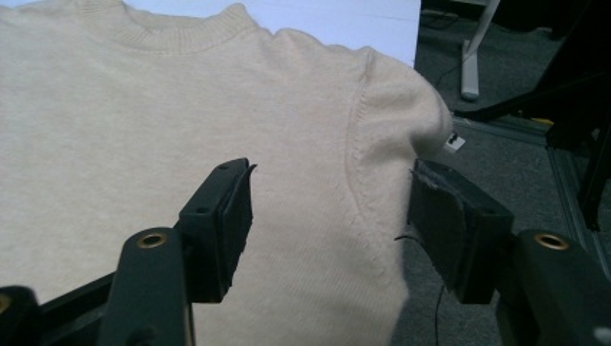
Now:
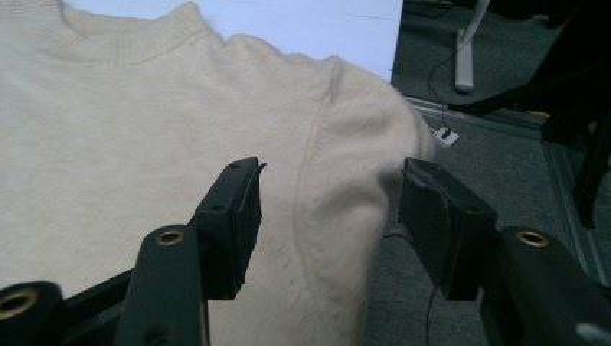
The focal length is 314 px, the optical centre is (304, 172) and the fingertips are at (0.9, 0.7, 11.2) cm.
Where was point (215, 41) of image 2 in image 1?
[264, 34]
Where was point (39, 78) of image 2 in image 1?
[118, 63]
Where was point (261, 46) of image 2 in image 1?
[305, 38]
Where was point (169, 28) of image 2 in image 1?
[222, 24]
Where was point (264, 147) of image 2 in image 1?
[314, 116]
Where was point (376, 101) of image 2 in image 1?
[404, 82]
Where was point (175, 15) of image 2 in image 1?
[226, 13]
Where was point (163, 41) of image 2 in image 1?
[218, 34]
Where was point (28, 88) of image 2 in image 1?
[109, 71]
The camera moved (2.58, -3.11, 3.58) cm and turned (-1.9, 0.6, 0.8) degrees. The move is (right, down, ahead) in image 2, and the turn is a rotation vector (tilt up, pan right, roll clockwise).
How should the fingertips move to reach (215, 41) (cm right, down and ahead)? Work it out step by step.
Same point in image 1: (264, 34)
Lens distortion: small
Without the rotation = (264, 34) rotated by (1.9, -0.6, -0.8) degrees = (258, 22)
Shift in x = 258 − 215 = 43 px
Pixels from centre = 258 − 304 = -46 px
Depth = (focal length × move right − pixels from centre × move ahead) / shift = (314 × 2.58 − (-46) × 3.58) / 43 = (810.12 − (-164.68)) / 43 = 974.8 / 43 = 22.7 cm
Right of the camera = (x − centre x) × depth / focal length = (215 − 304) × 22.7 / 314 = -6.4 cm
Down from the camera = (y − centre y) × depth / focal length = (41 − 172) × 22.7 / 314 = -9.5 cm
From the fingertips = (right, down, depth) − fingertips = (-6.4, -9.5, 22.7) − (0.9, 0.7, 11.2) = (-7.3, -10.2, 11.5) cm
If I closed now, would that point be between the fingertips? no
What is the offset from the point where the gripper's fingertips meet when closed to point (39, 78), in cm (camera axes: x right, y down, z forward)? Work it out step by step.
Same point in image 1: (118, 63)
Lens distortion: small
Without the rotation = (118, 63) rotated by (1.9, -0.6, -0.8) degrees = (110, 53)
Shift in x = 110 − 39 = 71 px
Pixels from centre = 110 − 304 = -194 px
Depth = (focal length × move right − pixels from centre × move ahead) / shift = (314 × 2.58 − (-194) × 3.58) / 71 = (810.12 − (-694.52)) / 71 = 1504.64 / 71 = 21.2 cm
Right of the camera ≈ -18.1 cm
Down from the camera ≈ -6.4 cm
From the fingertips = (right, down, depth) − fingertips = (-18.1, -6.4, 21.2) − (0.9, 0.7, 11.2) = (-19.0, -7.1, 10.0) cm
If I closed now, would that point be between the fingertips? no
